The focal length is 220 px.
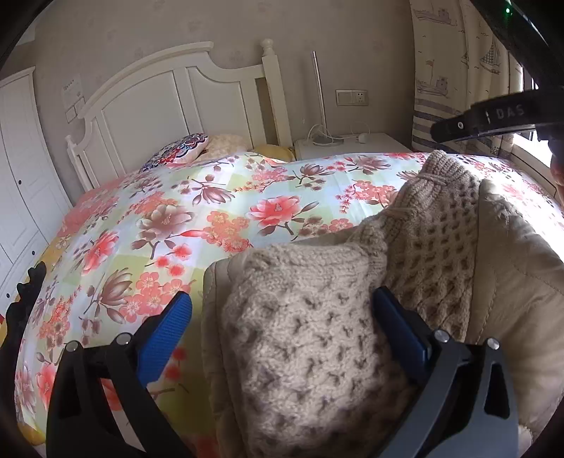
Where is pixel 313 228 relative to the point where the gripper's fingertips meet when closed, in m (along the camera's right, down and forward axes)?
(0.041, -0.038, 0.141)

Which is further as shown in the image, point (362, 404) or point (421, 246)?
point (421, 246)

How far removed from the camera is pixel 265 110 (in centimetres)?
93.4

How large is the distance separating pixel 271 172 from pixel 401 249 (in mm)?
348

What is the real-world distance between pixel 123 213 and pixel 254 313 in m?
0.331

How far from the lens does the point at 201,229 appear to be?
0.264 m

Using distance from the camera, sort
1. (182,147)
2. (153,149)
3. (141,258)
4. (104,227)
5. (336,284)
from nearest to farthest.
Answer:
1. (336,284)
2. (141,258)
3. (104,227)
4. (182,147)
5. (153,149)

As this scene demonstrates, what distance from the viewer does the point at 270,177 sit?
0.404 metres

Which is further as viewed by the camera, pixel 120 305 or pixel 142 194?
pixel 142 194

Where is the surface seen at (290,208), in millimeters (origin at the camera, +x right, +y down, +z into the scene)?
(14, -34, 315)

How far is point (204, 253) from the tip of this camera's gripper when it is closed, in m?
0.140

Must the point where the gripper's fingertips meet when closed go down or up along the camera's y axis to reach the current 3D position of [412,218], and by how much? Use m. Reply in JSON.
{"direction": "up", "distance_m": 0.042}

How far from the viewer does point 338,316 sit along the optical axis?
0.286 feet

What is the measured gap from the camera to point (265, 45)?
716 millimetres

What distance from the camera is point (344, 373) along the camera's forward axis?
2.77 inches

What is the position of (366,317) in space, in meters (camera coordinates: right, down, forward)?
(0.041, 0.042, 0.093)

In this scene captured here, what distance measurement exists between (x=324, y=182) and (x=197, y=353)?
12.27 inches

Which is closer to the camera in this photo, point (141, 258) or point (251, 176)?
point (141, 258)

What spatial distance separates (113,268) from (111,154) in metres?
1.312

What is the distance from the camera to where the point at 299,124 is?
99.8 cm

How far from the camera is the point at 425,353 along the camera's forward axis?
5.5 centimetres

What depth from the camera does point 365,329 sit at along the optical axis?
8.8 centimetres

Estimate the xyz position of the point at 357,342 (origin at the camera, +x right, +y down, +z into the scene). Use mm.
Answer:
(33, 49, 82)

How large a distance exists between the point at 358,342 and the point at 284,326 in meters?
0.035

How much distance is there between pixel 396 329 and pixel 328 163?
0.384 metres

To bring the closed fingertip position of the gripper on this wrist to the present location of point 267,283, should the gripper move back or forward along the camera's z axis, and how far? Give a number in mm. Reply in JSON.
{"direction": "back", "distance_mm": 43}

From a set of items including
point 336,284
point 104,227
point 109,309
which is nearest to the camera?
point 336,284
